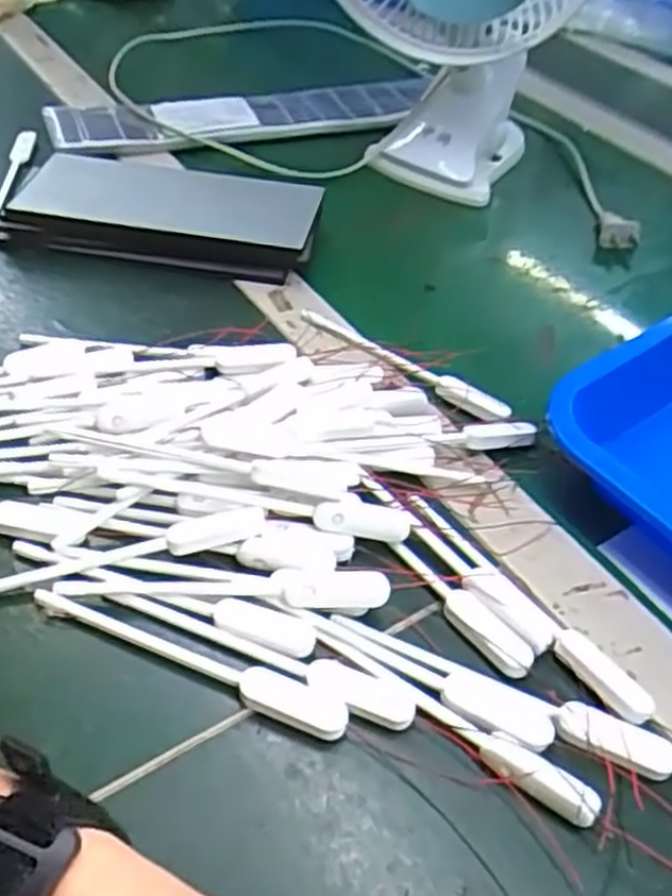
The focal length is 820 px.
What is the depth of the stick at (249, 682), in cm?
33.9
